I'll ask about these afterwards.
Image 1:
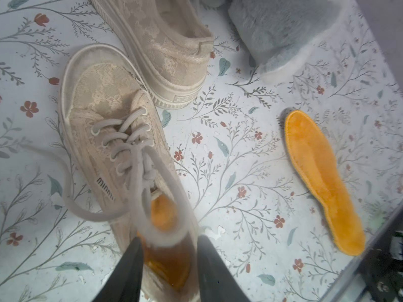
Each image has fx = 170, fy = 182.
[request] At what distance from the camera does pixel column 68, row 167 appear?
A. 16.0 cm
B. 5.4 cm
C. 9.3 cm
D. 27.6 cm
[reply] A.
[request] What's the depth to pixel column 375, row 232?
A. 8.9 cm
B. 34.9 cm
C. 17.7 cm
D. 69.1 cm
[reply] B.
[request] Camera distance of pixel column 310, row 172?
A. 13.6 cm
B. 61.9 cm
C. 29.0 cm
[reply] C.
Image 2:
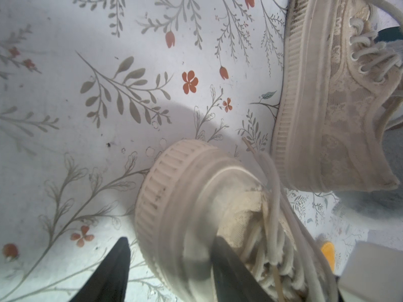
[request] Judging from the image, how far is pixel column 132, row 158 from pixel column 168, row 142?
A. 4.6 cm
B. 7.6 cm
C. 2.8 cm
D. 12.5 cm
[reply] C.
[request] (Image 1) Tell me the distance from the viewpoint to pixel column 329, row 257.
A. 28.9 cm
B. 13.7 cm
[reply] A.
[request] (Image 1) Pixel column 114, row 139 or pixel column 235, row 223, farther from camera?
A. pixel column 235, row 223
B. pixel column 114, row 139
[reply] A.
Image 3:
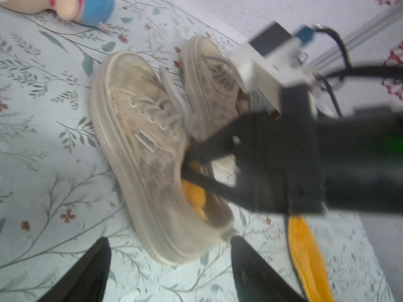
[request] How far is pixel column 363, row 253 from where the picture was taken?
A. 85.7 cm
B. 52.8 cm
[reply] B.
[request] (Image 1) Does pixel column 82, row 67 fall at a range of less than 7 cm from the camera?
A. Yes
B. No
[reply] B.
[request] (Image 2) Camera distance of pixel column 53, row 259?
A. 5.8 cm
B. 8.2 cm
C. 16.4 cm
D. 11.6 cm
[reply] B.
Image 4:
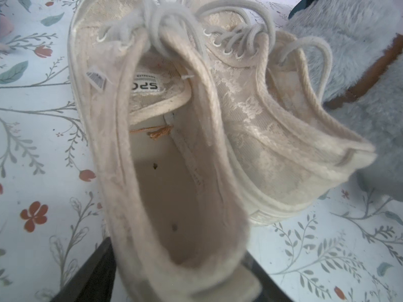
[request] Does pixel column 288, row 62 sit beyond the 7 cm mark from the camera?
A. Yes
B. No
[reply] A.
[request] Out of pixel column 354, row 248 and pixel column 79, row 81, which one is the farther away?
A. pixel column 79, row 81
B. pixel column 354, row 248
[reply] B.
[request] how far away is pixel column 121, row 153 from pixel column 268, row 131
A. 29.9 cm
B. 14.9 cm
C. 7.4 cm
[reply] C.
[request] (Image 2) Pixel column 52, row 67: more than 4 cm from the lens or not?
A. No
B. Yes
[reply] B.
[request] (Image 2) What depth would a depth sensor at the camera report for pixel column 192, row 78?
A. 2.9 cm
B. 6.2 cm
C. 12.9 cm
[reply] C.
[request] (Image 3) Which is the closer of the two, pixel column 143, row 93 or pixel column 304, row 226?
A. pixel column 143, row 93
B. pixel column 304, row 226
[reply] A.
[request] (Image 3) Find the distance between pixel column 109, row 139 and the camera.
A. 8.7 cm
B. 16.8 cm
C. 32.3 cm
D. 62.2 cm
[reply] B.
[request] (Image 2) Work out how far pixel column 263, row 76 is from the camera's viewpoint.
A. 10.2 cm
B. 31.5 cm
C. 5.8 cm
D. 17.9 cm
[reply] D.
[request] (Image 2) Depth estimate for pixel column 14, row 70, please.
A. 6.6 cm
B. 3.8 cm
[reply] A.
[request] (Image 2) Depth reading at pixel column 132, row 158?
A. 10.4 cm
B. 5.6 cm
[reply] A.
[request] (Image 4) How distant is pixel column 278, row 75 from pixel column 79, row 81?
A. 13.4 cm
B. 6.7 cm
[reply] A.
